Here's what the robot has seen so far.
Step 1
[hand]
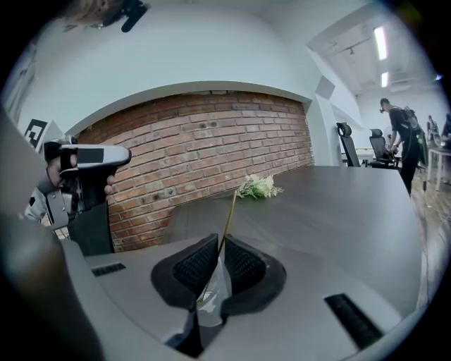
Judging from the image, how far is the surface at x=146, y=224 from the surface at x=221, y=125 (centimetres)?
80.3
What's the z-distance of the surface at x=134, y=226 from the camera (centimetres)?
53.0
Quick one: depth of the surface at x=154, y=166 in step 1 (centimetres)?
54.9
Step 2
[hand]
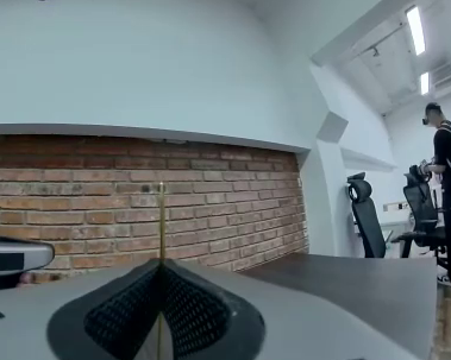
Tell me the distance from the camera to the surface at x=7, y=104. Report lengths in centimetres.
30.1
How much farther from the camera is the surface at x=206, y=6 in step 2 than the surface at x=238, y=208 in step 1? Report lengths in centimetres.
70.5
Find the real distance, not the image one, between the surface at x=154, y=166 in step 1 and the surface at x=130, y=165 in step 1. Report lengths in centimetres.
15.4
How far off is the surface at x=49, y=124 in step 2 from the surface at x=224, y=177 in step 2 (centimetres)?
82.6
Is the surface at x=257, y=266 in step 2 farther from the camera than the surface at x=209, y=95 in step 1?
yep
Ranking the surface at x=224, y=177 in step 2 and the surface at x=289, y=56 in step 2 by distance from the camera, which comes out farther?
surface at x=289, y=56 in step 2
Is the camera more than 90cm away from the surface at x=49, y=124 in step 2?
nope
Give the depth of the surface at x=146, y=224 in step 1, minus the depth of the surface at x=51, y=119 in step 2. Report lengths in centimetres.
14.7
